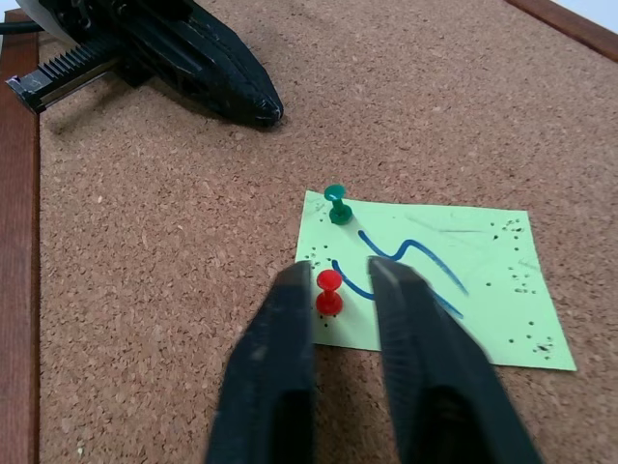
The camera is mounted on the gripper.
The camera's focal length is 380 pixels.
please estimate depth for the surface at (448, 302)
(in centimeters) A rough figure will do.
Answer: 11 centimetres
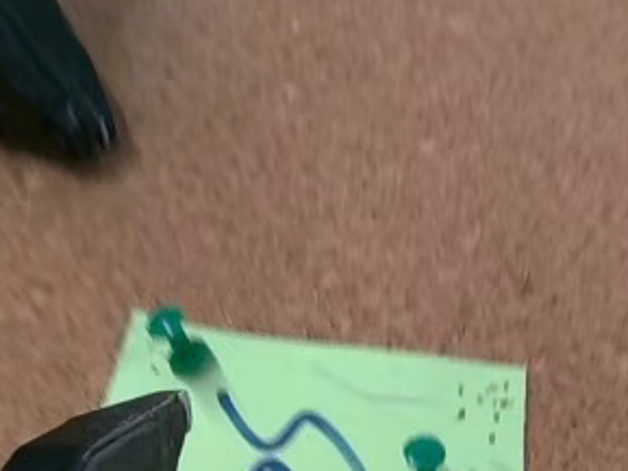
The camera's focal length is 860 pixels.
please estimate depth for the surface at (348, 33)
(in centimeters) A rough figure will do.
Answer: 22 centimetres
